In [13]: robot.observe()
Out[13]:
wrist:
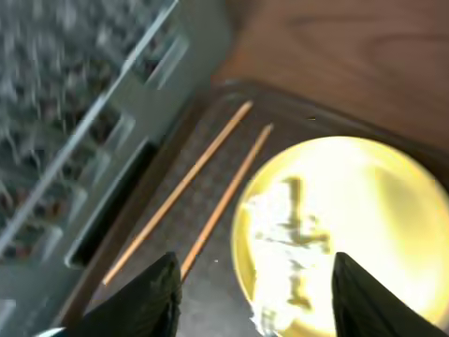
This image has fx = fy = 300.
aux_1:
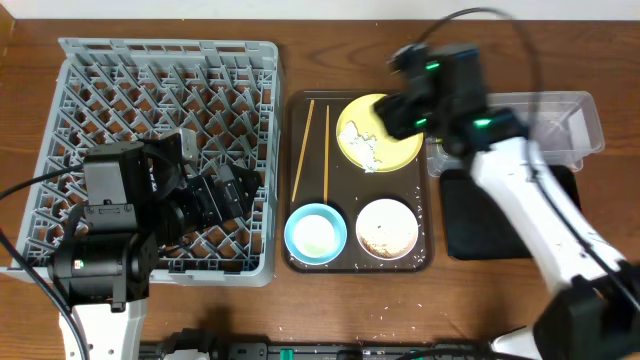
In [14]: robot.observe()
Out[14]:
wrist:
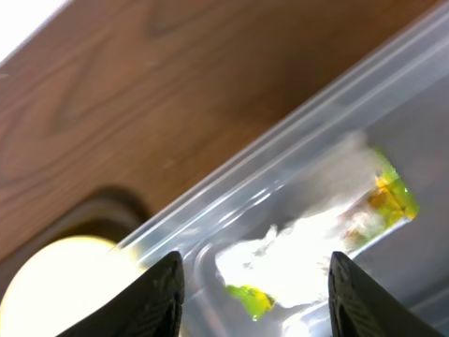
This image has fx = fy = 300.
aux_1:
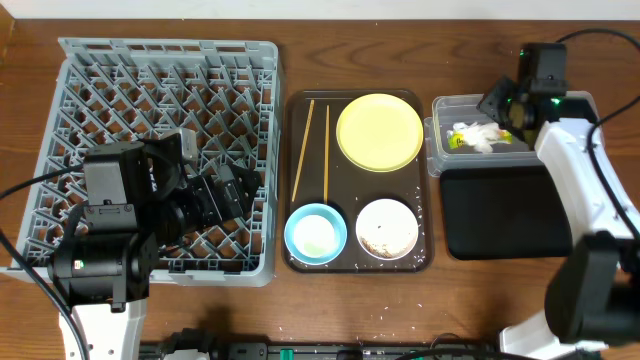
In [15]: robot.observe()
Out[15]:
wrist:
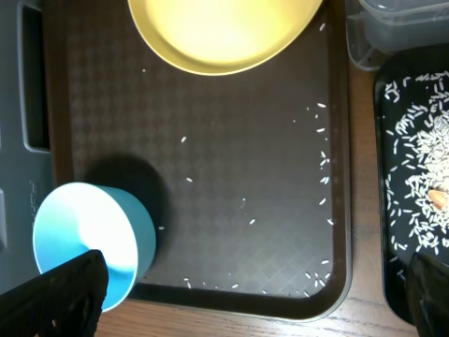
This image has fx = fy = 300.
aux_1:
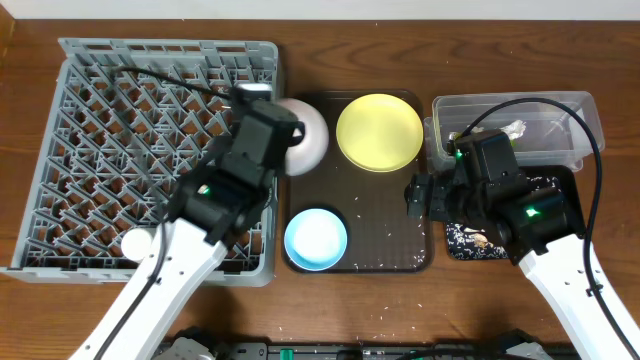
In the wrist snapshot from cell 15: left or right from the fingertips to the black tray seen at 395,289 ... Right
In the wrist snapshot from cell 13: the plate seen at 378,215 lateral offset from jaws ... Right: 110 millimeters
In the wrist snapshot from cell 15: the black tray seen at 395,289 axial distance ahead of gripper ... 108 millimeters
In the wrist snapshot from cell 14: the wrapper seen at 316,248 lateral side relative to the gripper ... Right
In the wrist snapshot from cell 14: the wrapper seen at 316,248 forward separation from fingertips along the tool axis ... 96 millimeters
